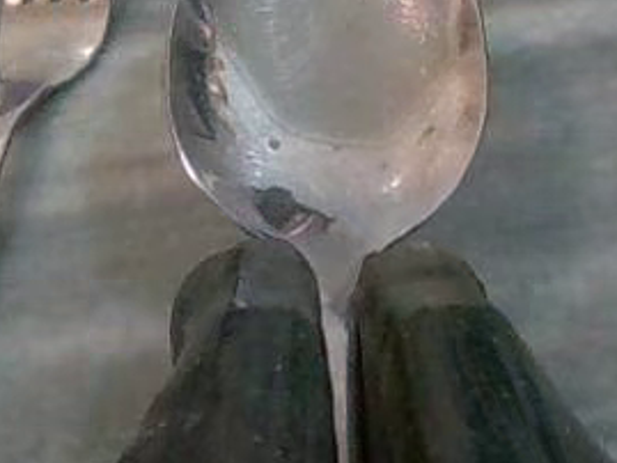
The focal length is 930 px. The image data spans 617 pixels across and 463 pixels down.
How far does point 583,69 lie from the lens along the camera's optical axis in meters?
0.157

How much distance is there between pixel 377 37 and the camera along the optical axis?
0.123 meters

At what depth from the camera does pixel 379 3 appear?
0.404 ft

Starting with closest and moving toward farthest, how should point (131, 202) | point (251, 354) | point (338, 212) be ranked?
point (251, 354) < point (338, 212) < point (131, 202)

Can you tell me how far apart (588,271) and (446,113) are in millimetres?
30

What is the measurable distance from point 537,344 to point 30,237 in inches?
3.02

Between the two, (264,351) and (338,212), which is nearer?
(264,351)

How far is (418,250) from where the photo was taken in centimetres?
9.5

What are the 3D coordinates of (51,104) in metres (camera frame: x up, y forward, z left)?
(0.023, 0.163, 0.046)

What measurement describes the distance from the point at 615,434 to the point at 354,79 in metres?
0.055

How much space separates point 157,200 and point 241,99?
0.098ft

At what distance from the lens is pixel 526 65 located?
15.9 centimetres

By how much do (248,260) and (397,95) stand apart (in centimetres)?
3.8

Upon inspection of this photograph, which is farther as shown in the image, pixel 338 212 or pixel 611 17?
pixel 611 17

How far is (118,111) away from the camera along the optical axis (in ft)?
0.527

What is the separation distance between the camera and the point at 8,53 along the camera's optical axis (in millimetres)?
171

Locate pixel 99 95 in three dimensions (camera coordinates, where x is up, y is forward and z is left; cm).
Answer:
(2.4, 16.4, 3.7)

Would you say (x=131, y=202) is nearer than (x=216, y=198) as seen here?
No

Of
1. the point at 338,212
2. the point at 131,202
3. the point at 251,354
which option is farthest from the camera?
the point at 131,202

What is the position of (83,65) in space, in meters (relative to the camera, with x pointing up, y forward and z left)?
(0.030, 0.167, 0.041)

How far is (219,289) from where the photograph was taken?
0.089m

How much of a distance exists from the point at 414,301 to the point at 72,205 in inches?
3.21

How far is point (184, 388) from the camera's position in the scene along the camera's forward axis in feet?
0.238
